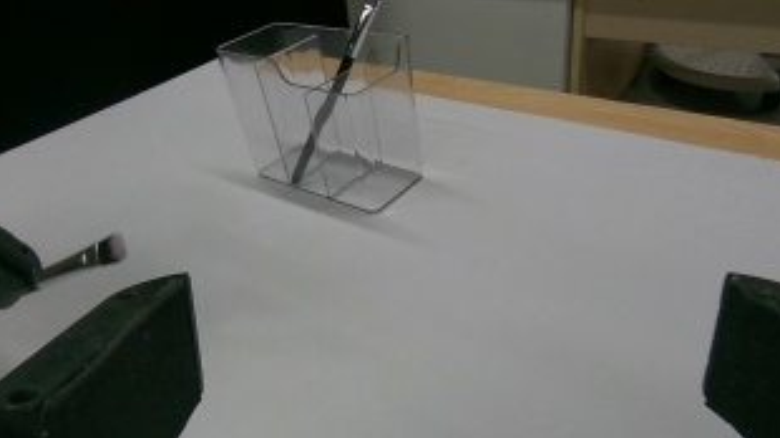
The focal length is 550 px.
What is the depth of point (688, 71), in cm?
170.7
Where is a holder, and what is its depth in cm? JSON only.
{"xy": [348, 157], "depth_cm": 35.0}
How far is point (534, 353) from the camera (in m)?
0.263
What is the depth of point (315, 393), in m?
0.259
